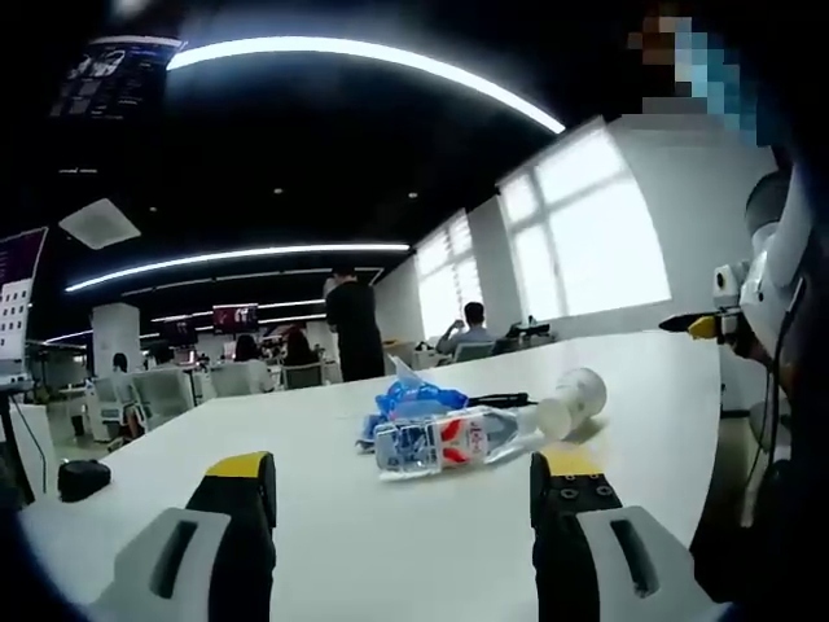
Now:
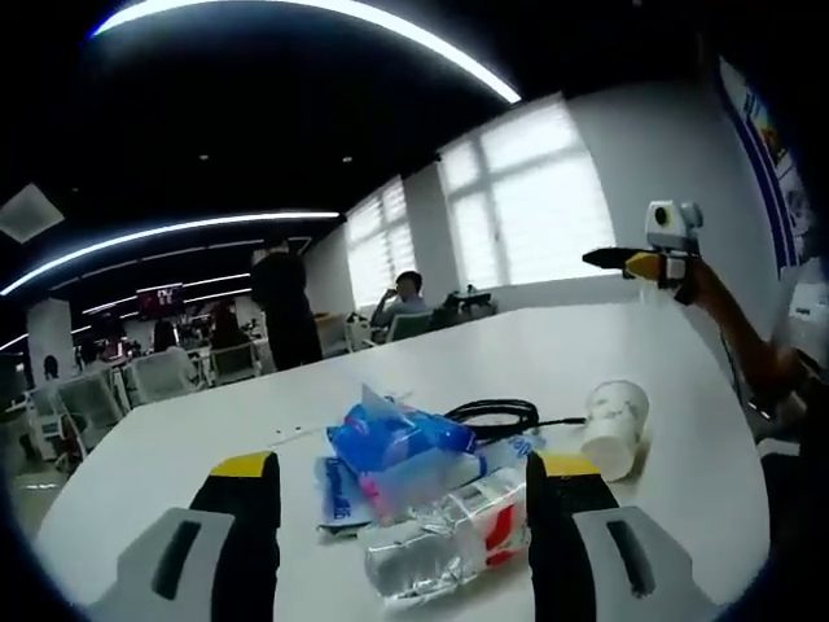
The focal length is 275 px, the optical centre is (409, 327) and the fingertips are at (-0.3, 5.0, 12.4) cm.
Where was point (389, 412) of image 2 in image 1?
[414, 382]
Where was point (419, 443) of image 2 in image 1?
[427, 395]
